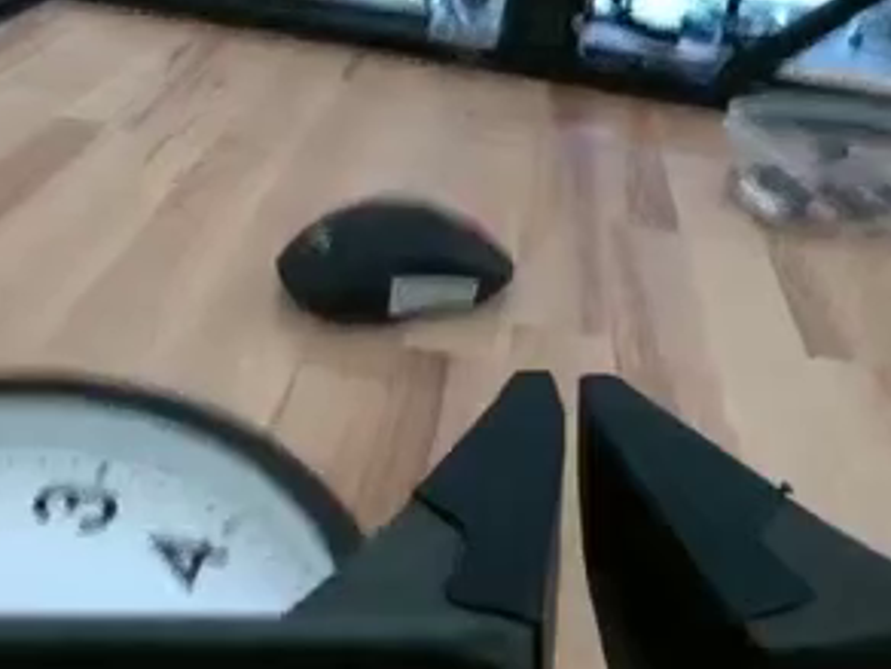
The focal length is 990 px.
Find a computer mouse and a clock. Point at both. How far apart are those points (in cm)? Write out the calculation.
Computer mouse: at (392, 261), depth ≈ 42.1 cm
Clock: at (59, 499), depth ≈ 27.8 cm
Gap in the image plane ≈ 10.5 cm
Depth gap = 42.1 - 27.8 = 14.3 cm
Straight-line distance = √(gap in the image plane² + depth gap²) = √(10.5² + 14.3²) = 17.7 cm
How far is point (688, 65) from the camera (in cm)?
79.2
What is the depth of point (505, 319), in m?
0.448
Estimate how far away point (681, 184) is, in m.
0.630
